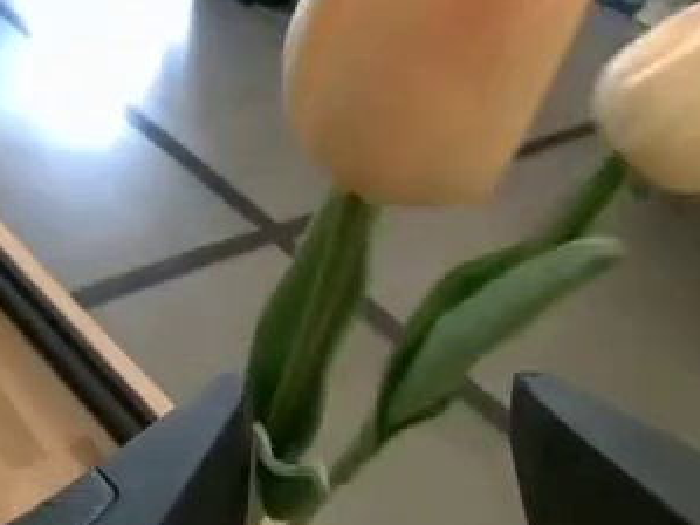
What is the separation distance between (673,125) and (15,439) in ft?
1.205

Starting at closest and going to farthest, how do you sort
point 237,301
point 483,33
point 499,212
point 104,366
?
point 483,33 < point 104,366 < point 237,301 < point 499,212

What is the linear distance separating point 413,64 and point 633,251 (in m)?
2.576

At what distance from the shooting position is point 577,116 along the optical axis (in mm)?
3304

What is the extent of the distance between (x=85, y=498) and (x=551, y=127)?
3222 mm

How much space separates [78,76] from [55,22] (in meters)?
0.438

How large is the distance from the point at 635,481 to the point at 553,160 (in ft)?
9.592

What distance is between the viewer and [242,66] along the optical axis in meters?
2.883

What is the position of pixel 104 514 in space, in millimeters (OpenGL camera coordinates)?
(-21, -21, -63)

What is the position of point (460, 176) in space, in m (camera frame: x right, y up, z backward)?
(0.014, 0.011, -0.101)

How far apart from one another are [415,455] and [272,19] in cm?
234.8

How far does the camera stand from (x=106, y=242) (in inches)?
73.88

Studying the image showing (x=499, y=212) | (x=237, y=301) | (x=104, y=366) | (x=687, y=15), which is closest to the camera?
(x=687, y=15)

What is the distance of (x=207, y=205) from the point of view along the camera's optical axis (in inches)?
82.95

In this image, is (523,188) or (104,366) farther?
(523,188)

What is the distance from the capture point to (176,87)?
263.9cm

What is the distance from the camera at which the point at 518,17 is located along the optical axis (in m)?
0.091

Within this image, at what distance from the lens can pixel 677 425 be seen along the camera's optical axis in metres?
1.873

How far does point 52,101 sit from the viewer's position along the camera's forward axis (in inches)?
93.41

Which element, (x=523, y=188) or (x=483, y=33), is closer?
(x=483, y=33)

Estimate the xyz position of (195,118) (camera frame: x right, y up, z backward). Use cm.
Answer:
(-50.7, 47.2, -248.8)

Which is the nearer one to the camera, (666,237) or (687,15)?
(687,15)

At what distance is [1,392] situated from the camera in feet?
1.369
